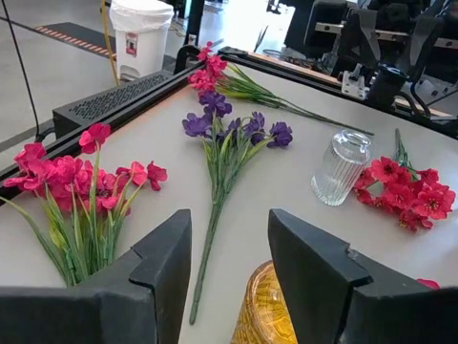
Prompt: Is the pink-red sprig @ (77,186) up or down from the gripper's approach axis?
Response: The gripper should go down.

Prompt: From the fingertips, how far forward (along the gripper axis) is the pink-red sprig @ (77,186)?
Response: Roughly 15.7 centimetres ahead of the tips.

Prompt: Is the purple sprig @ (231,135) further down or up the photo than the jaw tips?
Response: The purple sprig @ (231,135) is further up in the photo.

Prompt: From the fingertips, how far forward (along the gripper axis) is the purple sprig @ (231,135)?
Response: Roughly 31.6 centimetres ahead of the tips.

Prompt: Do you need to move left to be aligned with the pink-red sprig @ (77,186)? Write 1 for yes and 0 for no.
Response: 1

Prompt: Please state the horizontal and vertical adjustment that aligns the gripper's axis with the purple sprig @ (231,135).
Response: Go 2.7 centimetres right and 3.7 centimetres down.

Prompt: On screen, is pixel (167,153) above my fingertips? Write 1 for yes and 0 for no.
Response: 1.

